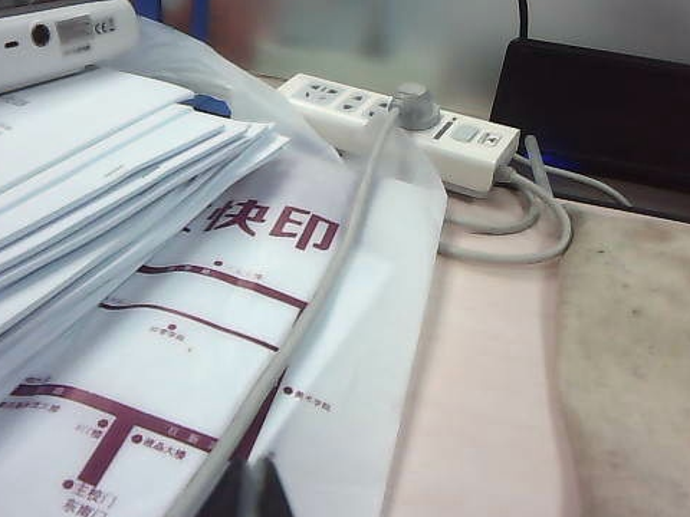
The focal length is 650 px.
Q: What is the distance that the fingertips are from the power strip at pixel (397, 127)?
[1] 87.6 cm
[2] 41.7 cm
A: [2] 41.7 cm
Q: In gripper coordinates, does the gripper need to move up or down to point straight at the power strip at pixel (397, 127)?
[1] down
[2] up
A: [1] down
